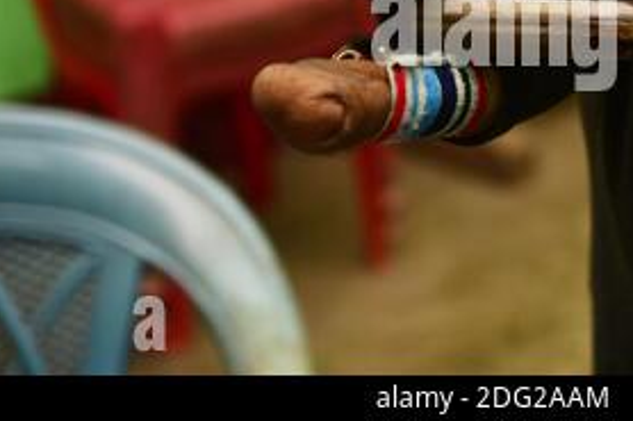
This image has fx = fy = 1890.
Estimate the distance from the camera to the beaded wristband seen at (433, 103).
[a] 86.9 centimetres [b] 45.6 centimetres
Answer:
a
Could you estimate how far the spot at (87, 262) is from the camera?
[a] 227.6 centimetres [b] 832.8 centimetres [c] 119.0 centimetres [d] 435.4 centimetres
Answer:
c
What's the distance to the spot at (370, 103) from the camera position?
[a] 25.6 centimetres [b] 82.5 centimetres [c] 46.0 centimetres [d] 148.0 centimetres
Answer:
b
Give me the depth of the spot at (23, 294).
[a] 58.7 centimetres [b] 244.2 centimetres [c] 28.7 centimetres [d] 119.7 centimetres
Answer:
d
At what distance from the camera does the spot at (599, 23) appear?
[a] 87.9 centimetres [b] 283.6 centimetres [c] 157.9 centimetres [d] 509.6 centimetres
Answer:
a
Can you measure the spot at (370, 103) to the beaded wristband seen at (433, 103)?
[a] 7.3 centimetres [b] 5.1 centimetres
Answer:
b
